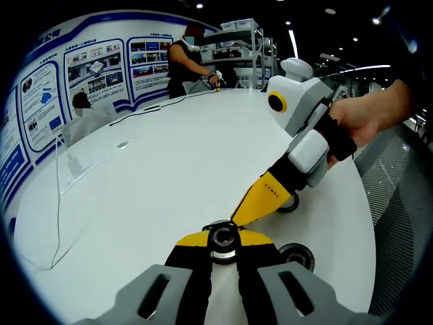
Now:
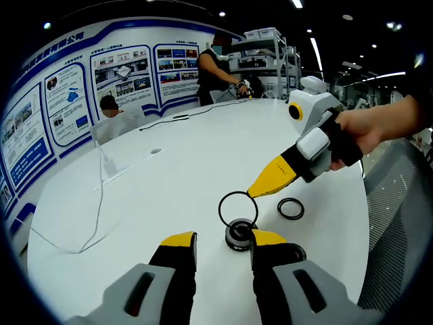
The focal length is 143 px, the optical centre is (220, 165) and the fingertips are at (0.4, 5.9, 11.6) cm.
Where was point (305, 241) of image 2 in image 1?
[301, 234]
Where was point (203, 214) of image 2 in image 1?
[178, 212]
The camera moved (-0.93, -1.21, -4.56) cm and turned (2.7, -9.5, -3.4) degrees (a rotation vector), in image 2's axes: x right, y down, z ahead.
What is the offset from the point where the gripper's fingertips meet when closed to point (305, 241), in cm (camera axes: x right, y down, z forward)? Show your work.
Same point in image 1: (301, 234)
Lens distortion: too large to triangulate
Estimated depth ≈ 15.2 cm
Right of the camera ≈ 11.6 cm
Down from the camera ≈ 10.4 cm
From the fingertips = (right, down, depth) - fingertips = (11.6, 10.4, 15.2) - (0.4, 5.9, 11.6) = (11.2, 4.5, 3.6) cm
Between the fingers? no
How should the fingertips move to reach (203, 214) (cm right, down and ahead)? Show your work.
Same point in image 1: (178, 212)
Lens distortion: small
Without the rotation = (178, 212) rotated by (-2.7, 9.5, 3.4) degrees = (199, 216)
Parallax in x = 199 - 203 = -4 px, too small to triangulate
Estimated depth ≈ 22.1 cm
Right of the camera ≈ -2.7 cm
Down from the camera ≈ 7.8 cm
From the fingertips = (right, down, depth) - fingertips = (-2.7, 7.8, 22.1) - (0.4, 5.9, 11.6) = (-3.1, 1.9, 10.5) cm
Between the fingers? no
